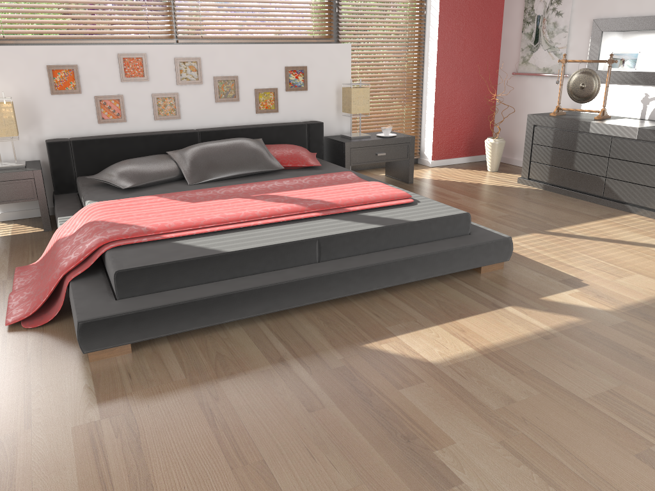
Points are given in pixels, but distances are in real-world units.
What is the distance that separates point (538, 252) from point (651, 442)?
1.73 metres

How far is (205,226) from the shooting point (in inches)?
109

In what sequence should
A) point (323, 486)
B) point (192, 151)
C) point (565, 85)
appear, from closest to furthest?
point (323, 486) < point (192, 151) < point (565, 85)

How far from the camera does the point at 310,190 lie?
3.38m

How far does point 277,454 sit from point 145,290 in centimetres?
101

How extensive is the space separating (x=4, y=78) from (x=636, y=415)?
4.16 meters

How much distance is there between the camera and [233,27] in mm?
4737

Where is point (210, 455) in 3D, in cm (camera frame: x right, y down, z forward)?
(-35, 63, 171)

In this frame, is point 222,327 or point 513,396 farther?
point 222,327

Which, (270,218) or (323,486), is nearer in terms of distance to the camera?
(323,486)

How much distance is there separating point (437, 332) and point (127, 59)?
315cm

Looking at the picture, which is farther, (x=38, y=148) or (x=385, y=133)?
(x=385, y=133)

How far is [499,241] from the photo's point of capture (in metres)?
3.02

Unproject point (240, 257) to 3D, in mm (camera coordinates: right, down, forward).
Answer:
(-387, 53, 2532)

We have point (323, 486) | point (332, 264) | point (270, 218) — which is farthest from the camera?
point (270, 218)

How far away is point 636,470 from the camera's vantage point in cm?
163

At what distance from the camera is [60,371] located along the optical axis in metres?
2.16

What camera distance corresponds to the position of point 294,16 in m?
4.92

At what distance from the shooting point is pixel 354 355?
2254mm

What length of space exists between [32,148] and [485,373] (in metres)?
3.54

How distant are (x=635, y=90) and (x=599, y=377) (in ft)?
11.1

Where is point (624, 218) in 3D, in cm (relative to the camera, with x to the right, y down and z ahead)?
(210, -19, 400)

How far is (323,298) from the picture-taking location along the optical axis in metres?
2.62
